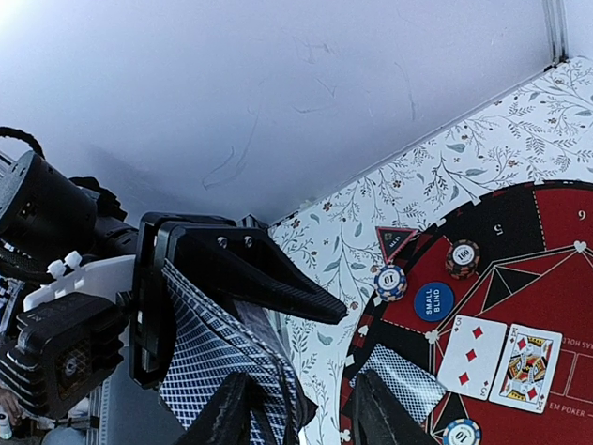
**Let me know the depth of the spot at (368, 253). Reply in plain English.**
Close to 0.438m.

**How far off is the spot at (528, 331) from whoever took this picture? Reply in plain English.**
Its depth is about 0.261m.

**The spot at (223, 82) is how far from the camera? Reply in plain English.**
I'd estimate 0.443m.

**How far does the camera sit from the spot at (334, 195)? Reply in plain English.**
0.539m or so.

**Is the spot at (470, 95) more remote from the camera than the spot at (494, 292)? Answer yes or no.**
yes

